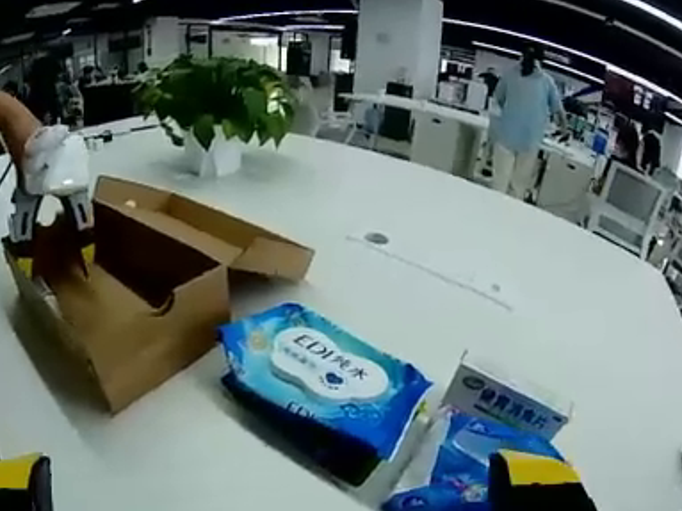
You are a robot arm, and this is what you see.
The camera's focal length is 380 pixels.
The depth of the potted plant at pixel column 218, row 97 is 711 millimeters.
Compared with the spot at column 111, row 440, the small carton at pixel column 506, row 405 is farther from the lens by 46 millimeters.
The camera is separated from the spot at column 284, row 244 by 398 millimeters.
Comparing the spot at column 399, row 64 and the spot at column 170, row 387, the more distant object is the spot at column 399, row 64.
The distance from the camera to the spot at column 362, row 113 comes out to 4736 millimeters.
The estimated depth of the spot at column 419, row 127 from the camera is 3153 millimeters.
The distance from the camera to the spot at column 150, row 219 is 480 millimeters.
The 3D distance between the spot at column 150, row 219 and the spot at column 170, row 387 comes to 272 millimeters.
